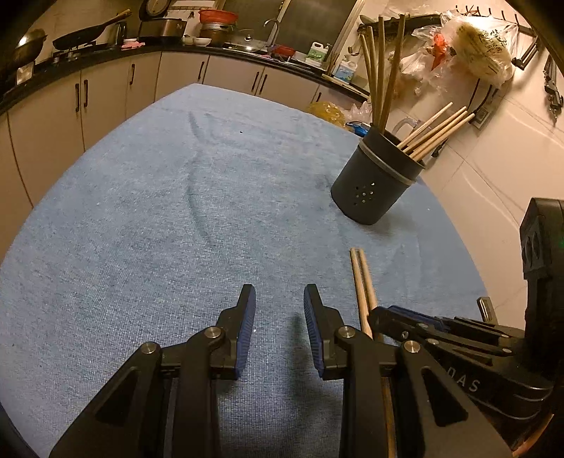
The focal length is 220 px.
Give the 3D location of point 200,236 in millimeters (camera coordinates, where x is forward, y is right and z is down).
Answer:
(155, -59, 1)

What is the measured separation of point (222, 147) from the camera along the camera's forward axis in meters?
0.247

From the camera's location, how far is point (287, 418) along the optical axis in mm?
91

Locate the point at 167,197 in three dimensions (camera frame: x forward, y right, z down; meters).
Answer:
(0.166, -0.096, -0.032)

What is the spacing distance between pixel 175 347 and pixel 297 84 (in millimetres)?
1450

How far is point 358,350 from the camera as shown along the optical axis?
0.220 ft

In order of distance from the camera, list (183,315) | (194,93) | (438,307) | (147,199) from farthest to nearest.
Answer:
(194,93)
(438,307)
(147,199)
(183,315)

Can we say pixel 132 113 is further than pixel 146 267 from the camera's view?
Yes

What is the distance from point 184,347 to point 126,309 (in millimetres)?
59

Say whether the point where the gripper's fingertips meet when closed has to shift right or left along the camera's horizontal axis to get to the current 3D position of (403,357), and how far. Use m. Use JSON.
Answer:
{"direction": "right", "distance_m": 0.046}

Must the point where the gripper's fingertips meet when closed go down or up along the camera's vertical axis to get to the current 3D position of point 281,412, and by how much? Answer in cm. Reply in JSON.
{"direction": "down", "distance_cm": 6.7}

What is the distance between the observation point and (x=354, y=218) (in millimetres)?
241

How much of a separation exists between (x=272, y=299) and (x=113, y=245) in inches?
4.72

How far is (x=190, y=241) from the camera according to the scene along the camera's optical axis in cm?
14.8

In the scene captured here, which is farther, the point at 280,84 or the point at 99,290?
the point at 280,84

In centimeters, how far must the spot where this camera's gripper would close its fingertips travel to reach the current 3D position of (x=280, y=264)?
3.6

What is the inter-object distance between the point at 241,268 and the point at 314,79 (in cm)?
139.7

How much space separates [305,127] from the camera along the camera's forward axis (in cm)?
40.7

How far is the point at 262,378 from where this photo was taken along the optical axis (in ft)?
0.343

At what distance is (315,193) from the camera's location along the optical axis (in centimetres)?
24.9

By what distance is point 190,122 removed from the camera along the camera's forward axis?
0.266m

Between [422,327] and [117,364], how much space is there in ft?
0.586

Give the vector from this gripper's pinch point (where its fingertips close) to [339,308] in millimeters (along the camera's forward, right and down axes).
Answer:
(26, 46, 22)

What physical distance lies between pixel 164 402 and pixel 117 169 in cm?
20.6

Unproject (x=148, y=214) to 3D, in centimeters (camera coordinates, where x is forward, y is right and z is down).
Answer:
(14.8, -10.3, -1.6)

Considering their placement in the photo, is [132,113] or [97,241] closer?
[97,241]

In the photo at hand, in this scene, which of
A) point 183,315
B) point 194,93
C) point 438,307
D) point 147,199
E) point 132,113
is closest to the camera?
point 183,315
